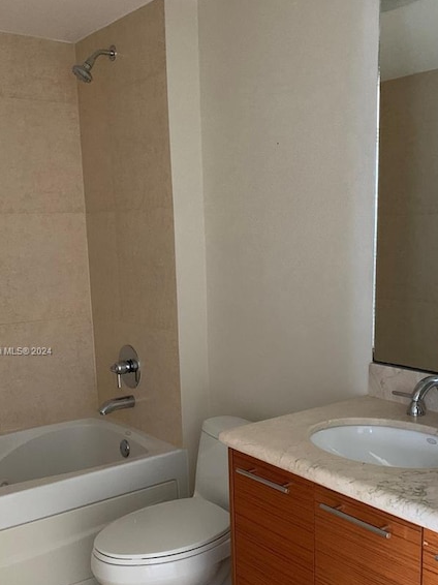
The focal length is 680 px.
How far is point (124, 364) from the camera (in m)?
3.186
